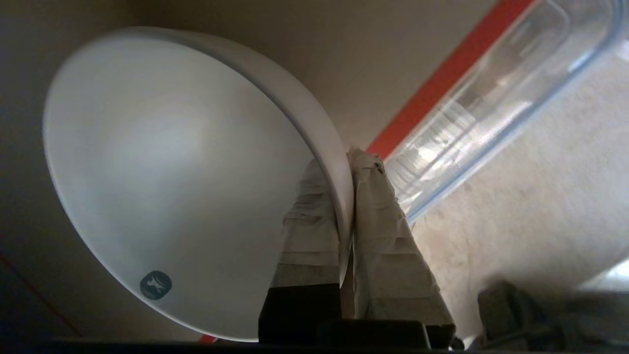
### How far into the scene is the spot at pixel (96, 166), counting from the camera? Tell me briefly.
14.2 cm from the camera.

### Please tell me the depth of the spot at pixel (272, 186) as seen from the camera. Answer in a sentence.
It's roughly 16.0 cm from the lens.

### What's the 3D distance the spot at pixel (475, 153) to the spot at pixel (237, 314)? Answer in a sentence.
That's roughly 27.0 cm.

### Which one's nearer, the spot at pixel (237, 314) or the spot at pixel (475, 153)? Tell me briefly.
The spot at pixel (237, 314), it seems.

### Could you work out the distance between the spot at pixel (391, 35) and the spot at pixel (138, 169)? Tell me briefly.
roughly 13.2 cm

